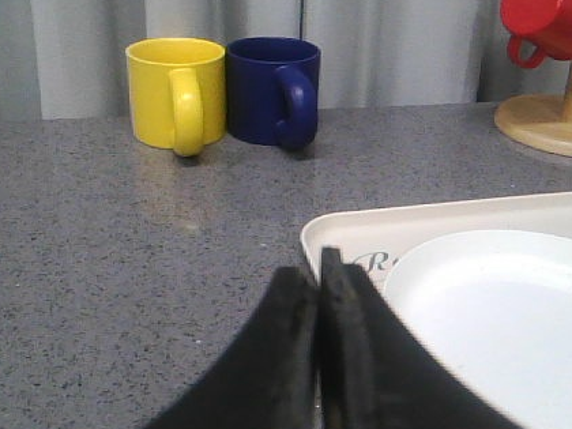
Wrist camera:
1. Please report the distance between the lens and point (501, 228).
The camera is 488 mm from point (501, 228).
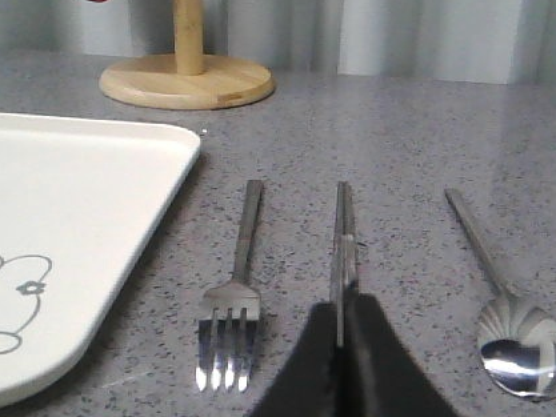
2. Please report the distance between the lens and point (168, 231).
The camera is 351 mm from point (168, 231).
